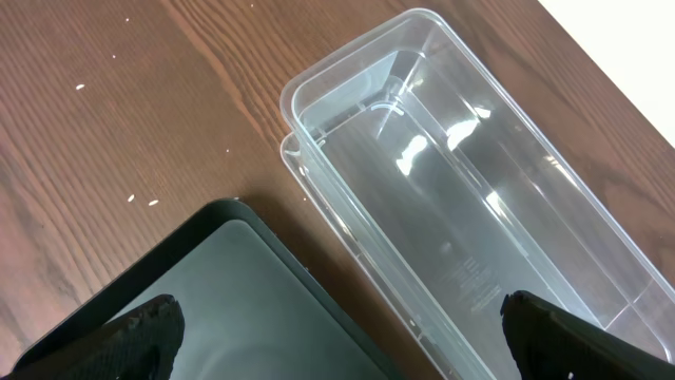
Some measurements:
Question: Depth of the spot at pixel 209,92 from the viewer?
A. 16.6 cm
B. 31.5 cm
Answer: B.

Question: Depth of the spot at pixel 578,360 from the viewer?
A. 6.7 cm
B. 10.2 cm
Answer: A.

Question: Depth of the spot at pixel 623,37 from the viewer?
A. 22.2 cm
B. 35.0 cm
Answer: B.

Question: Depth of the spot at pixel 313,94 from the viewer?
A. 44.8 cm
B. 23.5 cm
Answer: B.

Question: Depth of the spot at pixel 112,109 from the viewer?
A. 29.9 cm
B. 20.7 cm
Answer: A.

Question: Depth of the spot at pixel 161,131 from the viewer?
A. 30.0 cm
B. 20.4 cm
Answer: A.

